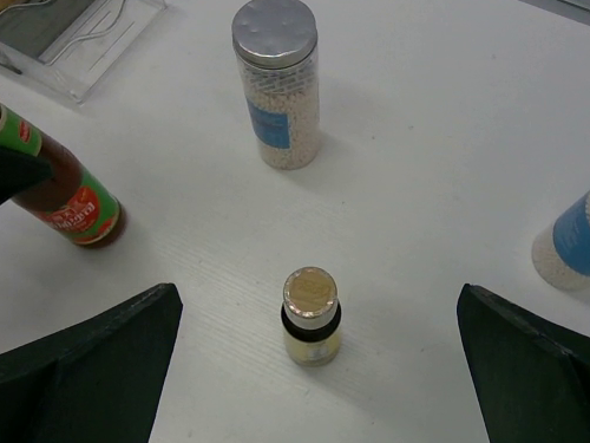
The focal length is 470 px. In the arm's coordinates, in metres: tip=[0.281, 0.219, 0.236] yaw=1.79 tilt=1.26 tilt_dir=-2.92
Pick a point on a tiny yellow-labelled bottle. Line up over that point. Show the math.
Tiny yellow-labelled bottle: pixel (312, 341)
Where the gripper would land: (320, 374)
Gap right in the picture: about -0.005 m
Gap up in the picture: about 0.007 m
Picture right, in the arm's axes = (cos(yaw), sin(yaw)) = (cos(1.79), sin(1.79)) = (-0.217, 0.976)
Picture up, in the arm's axes = (-sin(yaw), cos(yaw)) = (-0.976, -0.217)
Move = gap right * picture right + gap up * picture up = -0.005 * (-0.217, 0.976) + 0.007 * (-0.976, -0.217) = (-0.006, -0.006) m
Target = tip + move = (0.281, 0.219) + (-0.006, -0.006) = (0.275, 0.213) m
Distance to move = sqrt((-0.006)^2 + (-0.006)^2) = 0.008 m
Lined up already (within 0.02 m)? 0.008 < 0.02, so yes
